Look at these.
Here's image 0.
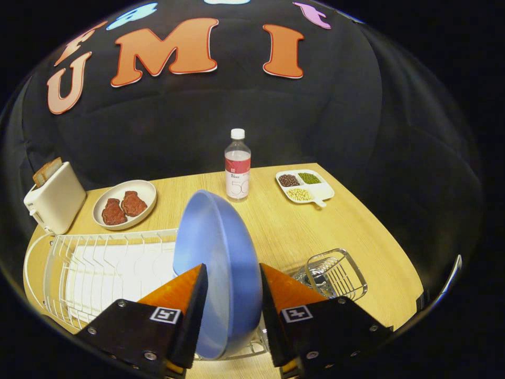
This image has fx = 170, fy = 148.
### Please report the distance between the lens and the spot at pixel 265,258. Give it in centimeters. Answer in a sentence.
Its depth is about 28.8 cm.

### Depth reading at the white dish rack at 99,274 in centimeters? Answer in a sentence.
The camera is 18.5 cm from the white dish rack at 99,274.

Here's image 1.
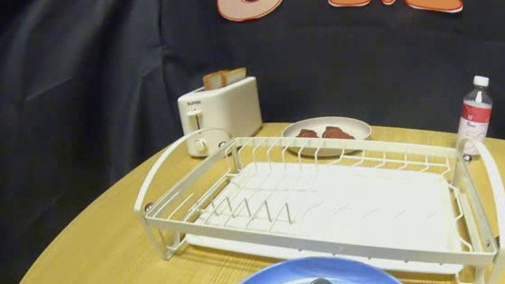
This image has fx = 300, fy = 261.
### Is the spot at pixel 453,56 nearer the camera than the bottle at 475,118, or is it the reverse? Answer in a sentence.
I'd say the bottle at 475,118.

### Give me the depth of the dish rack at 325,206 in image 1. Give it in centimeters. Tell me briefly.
39.3 cm or so.

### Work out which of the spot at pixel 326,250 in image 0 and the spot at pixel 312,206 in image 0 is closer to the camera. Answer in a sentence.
It's the spot at pixel 326,250 in image 0.

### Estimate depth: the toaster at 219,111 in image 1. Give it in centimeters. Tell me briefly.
Looks like 60.2 cm.

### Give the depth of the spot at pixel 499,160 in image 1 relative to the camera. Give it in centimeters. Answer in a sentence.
Its depth is about 45.9 cm.

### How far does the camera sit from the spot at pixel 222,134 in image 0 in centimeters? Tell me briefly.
Approximately 55.0 cm.

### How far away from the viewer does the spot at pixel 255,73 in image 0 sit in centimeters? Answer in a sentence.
It's 43.6 cm away.

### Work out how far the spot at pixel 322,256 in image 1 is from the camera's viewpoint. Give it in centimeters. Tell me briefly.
About 24.2 cm from the camera.

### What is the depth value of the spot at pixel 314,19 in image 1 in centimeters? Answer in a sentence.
The camera is 76.9 cm from the spot at pixel 314,19 in image 1.

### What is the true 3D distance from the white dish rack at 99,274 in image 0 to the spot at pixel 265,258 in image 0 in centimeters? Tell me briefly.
Looks like 33.1 cm.

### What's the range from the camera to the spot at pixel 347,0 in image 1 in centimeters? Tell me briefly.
Roughly 70.0 cm.

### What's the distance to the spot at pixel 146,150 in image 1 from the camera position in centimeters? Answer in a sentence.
Its depth is about 95.7 cm.

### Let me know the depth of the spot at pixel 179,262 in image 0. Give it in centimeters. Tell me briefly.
20.5 cm, roughly.

